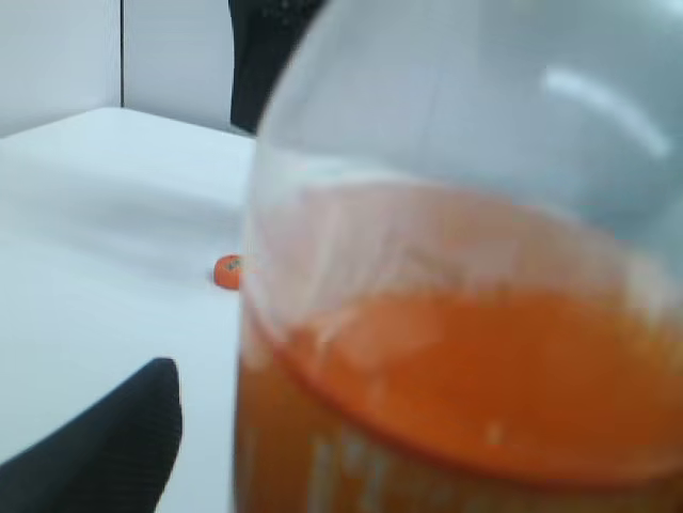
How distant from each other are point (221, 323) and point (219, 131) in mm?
382

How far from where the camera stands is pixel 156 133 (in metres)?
0.613

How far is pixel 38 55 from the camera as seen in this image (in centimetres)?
56.1

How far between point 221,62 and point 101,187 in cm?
25.7

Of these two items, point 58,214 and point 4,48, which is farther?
point 4,48

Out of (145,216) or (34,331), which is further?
(145,216)

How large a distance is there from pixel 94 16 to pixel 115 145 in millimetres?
178

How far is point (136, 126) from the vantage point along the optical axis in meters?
0.620

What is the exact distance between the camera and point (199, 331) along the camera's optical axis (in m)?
0.320

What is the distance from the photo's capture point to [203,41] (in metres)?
0.640

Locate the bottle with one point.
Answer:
(459,354)

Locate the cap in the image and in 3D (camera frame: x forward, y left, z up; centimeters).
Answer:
(226, 273), at (36.3, 7.9, -2.3)

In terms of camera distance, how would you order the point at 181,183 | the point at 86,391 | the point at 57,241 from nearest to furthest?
the point at 86,391 → the point at 57,241 → the point at 181,183

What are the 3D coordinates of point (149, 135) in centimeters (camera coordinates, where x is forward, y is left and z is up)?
(60.3, 21.9, 11.8)

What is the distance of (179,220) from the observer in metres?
0.439

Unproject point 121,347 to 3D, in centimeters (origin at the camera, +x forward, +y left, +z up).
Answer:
(29.7, 12.4, -6.1)

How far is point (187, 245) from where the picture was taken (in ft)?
1.331

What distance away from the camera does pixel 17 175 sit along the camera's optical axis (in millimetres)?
455

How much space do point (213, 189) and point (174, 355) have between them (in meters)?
0.236
